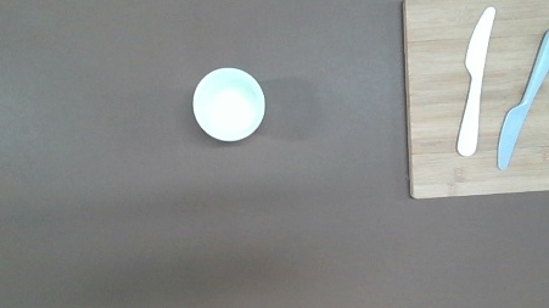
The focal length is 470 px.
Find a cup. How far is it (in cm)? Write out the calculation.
Pixel: (229, 104)
Endpoints: (192, 105), (265, 105)
Apparent size = 265 - 192 = 73 px
True size ~ 8.0 cm
Depth = focal length * true size / apparent size = 470 * 8.0 / 73 = 51.5 cm
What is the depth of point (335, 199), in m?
0.592
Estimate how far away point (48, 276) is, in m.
0.610
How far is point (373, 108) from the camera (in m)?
0.576
